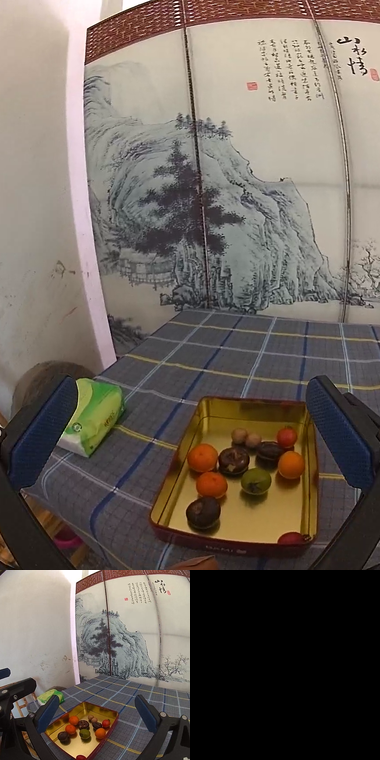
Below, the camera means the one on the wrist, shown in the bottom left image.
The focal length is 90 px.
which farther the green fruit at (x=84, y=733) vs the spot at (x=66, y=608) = spot at (x=66, y=608)
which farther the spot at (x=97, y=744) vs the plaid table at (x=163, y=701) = plaid table at (x=163, y=701)
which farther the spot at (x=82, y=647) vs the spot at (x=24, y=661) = spot at (x=82, y=647)
